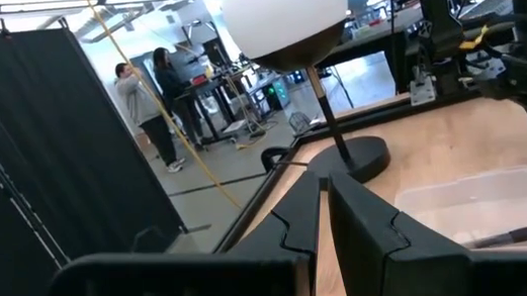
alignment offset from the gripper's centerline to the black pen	right: 21.7 cm, then down: 15.4 cm
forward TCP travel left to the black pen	16.3 cm
